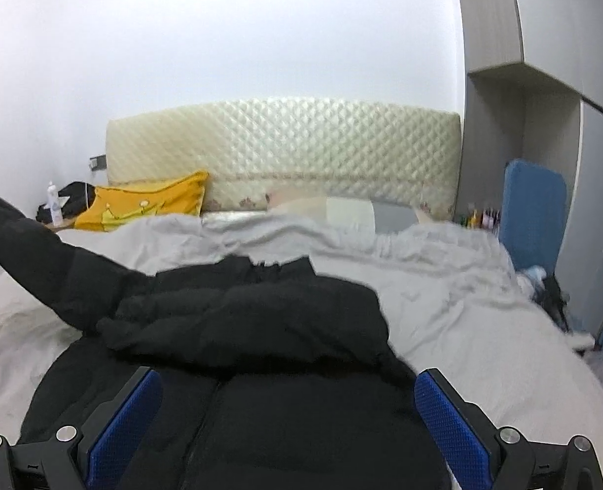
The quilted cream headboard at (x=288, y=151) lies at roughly 131.0cm from the camera.
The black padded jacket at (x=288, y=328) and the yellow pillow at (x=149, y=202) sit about 107.3cm from each other.
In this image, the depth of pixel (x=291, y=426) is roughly 29.4cm.
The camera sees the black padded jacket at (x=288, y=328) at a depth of 39.5cm.
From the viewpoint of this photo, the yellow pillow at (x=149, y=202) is 120.0cm away.
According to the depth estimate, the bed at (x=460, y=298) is 64.7cm from the camera.
